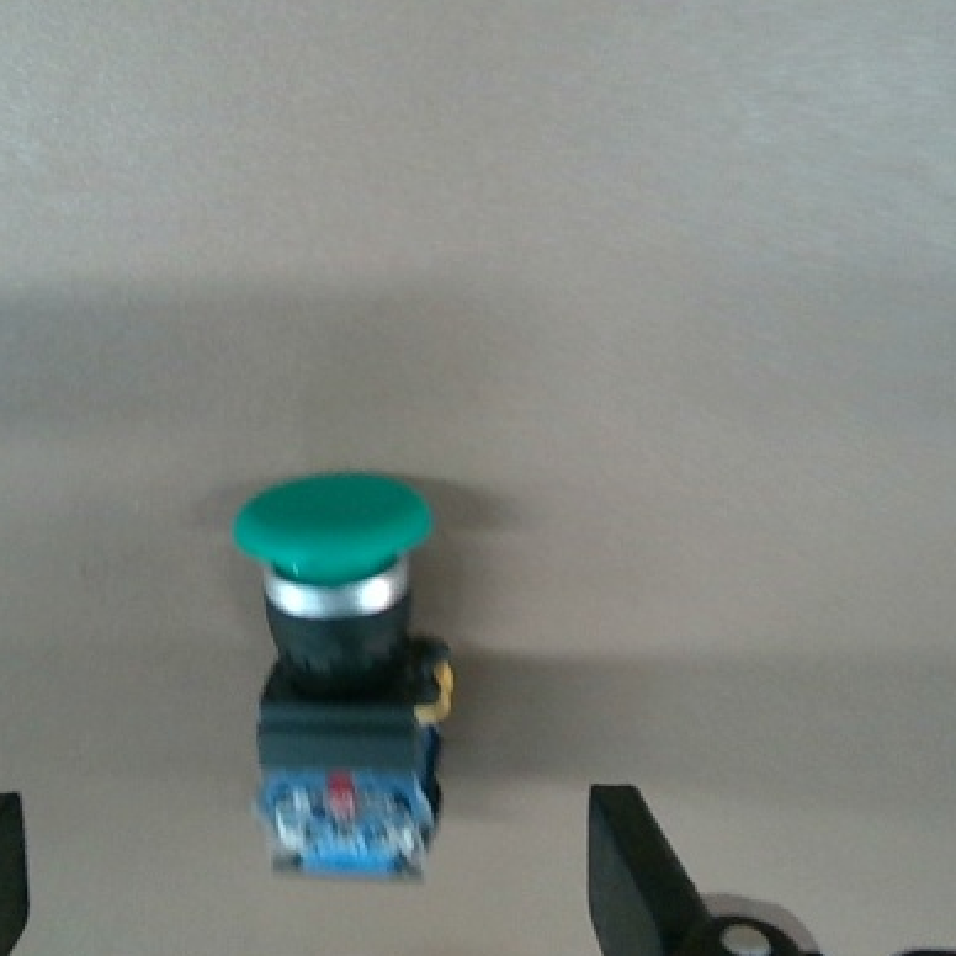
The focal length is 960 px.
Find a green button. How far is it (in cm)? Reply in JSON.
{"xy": [324, 530], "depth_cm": 18.0}
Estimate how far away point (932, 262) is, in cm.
17.8
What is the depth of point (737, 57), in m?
0.17
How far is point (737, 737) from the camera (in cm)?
20.5
